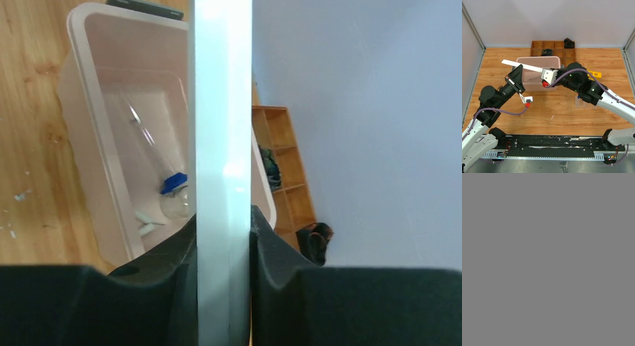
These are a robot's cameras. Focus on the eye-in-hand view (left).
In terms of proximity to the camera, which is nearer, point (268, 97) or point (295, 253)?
point (295, 253)

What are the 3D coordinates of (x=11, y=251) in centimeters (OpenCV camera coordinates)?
(-23.6, 8.5, 34.8)

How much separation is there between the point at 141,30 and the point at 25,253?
0.282 metres

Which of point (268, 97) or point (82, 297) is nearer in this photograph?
point (82, 297)

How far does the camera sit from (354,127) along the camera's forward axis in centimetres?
59.7

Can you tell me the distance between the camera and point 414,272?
0.108 ft

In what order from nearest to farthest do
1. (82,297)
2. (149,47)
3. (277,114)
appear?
(82,297)
(149,47)
(277,114)

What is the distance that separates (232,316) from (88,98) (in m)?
0.263

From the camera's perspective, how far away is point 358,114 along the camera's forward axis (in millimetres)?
587

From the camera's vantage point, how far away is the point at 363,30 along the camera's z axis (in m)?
0.558

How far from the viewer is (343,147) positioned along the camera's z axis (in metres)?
0.618

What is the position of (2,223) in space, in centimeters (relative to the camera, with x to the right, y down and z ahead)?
(-24.6, 5.5, 34.8)

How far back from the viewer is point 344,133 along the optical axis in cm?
61.2

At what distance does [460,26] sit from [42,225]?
0.639 meters

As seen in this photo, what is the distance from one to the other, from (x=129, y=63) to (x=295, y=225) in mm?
434

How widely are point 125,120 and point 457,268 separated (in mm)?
580

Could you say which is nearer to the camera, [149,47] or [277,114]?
[149,47]

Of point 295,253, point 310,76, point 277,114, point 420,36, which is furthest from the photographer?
point 277,114

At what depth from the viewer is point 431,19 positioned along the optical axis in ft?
1.587

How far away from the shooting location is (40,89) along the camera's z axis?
15.82 inches

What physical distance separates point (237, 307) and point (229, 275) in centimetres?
1.1

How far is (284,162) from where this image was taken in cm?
67.9

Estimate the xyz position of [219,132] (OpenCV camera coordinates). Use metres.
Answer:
(-0.003, -0.012, 0.095)
